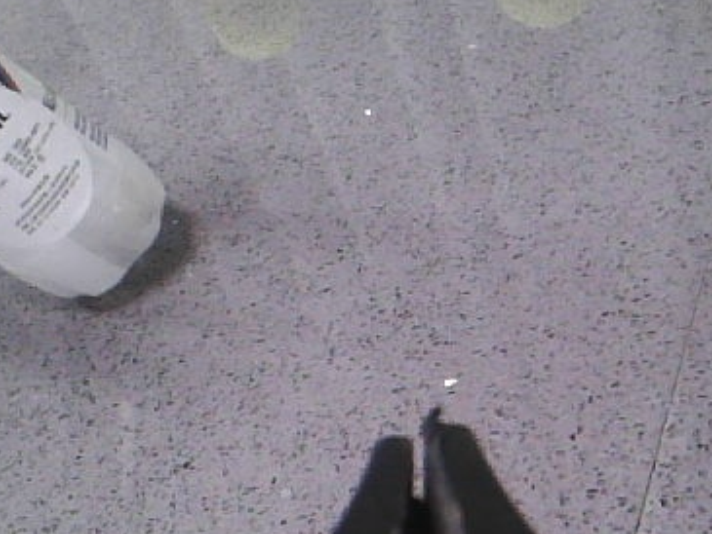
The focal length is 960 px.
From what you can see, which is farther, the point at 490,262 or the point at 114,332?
the point at 114,332

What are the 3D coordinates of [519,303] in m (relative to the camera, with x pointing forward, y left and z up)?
(0.380, -0.065, -0.014)

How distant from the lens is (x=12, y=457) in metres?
0.394

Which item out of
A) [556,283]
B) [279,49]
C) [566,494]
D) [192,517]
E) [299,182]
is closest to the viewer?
[566,494]

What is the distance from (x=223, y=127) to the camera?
0.548 meters

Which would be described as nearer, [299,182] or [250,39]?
[299,182]

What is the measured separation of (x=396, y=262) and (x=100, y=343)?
0.135 meters

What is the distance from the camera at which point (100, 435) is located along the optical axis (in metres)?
0.389

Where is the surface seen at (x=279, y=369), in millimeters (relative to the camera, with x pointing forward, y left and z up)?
(390, 30, -41)

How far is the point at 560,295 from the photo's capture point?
37.8 centimetres

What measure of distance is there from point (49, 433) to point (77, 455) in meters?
0.020

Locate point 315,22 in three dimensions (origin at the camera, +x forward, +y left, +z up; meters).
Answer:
(0.610, 0.026, 0.156)

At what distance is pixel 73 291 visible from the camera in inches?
16.82

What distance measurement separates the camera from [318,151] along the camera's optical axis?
0.500m

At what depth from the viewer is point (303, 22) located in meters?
0.614

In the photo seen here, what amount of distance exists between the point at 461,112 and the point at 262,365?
18.0 centimetres

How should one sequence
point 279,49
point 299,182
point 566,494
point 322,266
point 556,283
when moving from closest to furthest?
point 566,494 < point 556,283 < point 322,266 < point 299,182 < point 279,49

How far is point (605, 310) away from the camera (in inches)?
14.41

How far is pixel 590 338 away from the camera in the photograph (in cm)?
35.8

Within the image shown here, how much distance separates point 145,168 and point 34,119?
0.066 meters

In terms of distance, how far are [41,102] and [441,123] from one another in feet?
0.643

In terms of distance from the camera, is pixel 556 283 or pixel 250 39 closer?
pixel 556 283

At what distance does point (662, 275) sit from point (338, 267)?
13.9 cm
